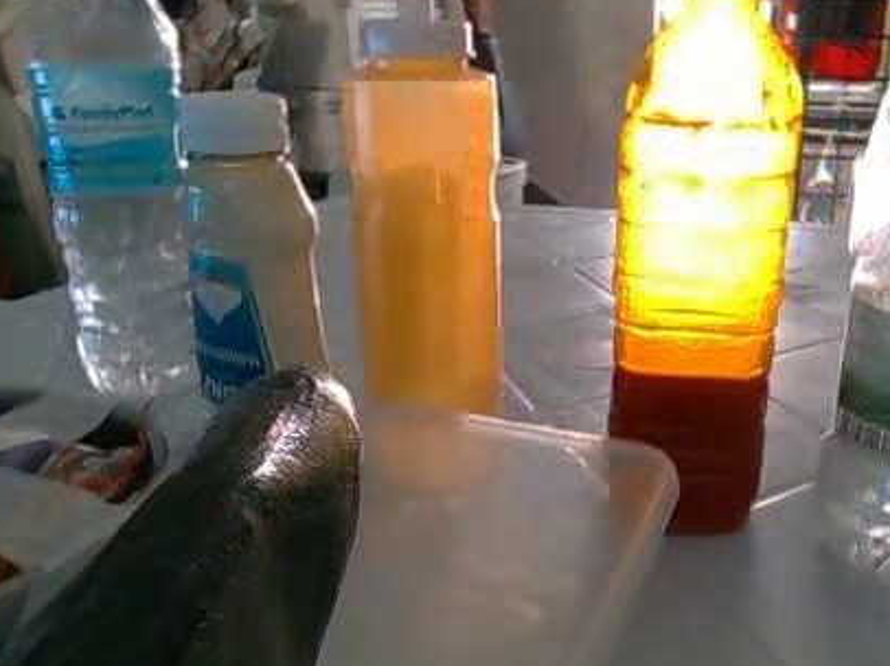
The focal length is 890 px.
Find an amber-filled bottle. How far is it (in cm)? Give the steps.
Position in the image: (700, 224)
Opposite edges: (618, 214), (788, 231)
Span in pixels = √((788 − 618)² + (231 − 214)²) = 171 px
True span ≈ 5.8 cm
Distance from the camera = focal length × true span / span in pixels = 890 × 5.8 / 171 = 30.2 cm
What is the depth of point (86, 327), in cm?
40.6
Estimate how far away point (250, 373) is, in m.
0.36
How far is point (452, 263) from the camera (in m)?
0.33
